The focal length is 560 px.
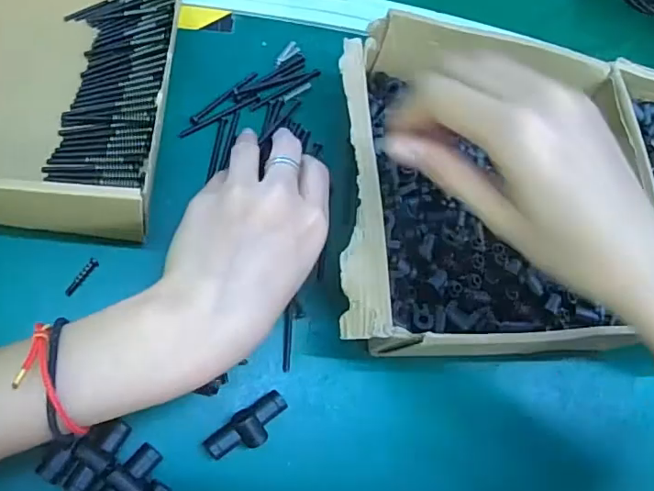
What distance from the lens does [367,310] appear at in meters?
0.291

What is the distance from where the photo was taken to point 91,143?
32.5 centimetres

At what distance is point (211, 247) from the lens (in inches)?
10.09

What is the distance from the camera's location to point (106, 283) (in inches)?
12.17

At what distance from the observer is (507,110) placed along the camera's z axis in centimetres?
20.5

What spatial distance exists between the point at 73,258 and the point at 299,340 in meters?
0.143

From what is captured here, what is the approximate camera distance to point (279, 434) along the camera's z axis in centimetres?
31.3

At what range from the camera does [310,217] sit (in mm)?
277

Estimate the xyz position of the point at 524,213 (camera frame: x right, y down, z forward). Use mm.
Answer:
(81, -12, 220)

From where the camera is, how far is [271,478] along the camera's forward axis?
0.997 ft

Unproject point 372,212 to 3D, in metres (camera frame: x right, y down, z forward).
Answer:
(0.025, -0.018, 0.310)

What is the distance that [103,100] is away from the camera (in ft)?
1.104

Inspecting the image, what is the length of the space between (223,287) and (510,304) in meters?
0.195

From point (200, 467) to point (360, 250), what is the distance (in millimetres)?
149

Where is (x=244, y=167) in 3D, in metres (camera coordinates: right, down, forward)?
(-0.043, -0.041, 0.295)
